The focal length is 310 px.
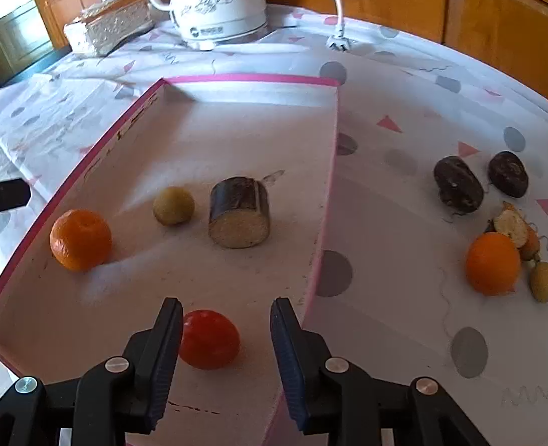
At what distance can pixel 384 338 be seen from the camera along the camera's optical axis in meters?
0.15

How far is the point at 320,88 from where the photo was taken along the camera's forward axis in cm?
26.6

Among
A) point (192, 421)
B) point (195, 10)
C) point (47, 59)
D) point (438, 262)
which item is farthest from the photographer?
point (47, 59)

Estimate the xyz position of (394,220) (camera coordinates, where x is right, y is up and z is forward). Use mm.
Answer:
(83, 2, 202)

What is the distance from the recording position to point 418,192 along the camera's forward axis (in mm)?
219

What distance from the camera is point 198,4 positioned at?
0.36 meters

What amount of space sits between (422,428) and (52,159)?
36.8cm

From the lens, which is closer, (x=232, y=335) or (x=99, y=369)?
(x=99, y=369)

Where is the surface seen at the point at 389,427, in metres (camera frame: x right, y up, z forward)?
(0.034, -0.055, 0.067)

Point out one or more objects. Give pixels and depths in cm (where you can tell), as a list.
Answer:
- small yellow-green fruit [174,206]: 18.3 cm
- dark cut cylinder [239,213]: 16.2 cm
- pink-rimmed tray [326,195]
- white electric kettle [215,4]: 36.2 cm
- red tomato [209,338]: 13.0 cm
- small longan [544,281]

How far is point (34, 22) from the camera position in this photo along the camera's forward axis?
7.653ft

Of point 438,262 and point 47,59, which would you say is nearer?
point 438,262

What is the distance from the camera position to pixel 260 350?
0.15 m

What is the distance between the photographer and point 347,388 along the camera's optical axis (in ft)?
0.23

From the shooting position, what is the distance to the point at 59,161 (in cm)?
26.5

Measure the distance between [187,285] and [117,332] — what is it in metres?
0.05

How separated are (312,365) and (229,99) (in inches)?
10.83

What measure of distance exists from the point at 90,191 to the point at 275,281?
16.7 cm
